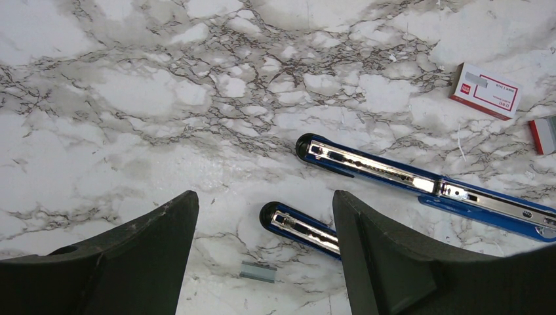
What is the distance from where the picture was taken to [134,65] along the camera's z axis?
11.37 inches

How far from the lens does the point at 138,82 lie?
287 millimetres

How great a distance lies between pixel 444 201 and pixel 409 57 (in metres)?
0.16

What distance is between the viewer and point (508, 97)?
0.30 metres

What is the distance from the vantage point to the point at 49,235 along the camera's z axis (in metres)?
0.27

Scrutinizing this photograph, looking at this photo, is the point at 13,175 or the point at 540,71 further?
the point at 540,71

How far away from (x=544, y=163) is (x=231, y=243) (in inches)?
13.47

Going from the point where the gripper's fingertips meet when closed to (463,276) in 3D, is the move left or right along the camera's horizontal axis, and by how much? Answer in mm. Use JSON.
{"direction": "right", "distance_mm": 39}

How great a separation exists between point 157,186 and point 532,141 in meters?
0.40

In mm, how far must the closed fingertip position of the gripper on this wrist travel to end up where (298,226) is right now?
117

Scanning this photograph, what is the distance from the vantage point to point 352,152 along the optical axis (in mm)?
265

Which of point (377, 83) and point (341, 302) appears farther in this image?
point (377, 83)

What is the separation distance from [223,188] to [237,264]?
0.247 ft

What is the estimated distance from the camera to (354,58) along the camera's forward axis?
302 millimetres

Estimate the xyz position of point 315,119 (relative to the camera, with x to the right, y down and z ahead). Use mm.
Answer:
(36, -43, 294)

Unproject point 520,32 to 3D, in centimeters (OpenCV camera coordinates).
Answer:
(26.9, -14.4, 31.5)

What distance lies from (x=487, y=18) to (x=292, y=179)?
0.935ft

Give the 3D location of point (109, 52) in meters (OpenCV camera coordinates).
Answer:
(-0.176, -0.112, 0.289)

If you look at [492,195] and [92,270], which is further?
[492,195]

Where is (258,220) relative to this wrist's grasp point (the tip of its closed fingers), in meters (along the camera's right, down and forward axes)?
(-0.014, 0.040, 0.132)

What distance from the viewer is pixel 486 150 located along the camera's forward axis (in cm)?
30.0

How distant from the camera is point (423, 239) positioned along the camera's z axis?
3.26 inches

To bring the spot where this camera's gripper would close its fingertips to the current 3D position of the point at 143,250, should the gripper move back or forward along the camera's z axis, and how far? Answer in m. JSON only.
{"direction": "back", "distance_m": 0.063}

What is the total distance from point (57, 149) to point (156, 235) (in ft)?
0.85

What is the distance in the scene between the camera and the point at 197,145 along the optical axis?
285mm

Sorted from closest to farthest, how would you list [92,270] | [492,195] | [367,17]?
1. [92,270]
2. [492,195]
3. [367,17]

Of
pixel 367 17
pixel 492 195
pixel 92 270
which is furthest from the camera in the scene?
pixel 367 17
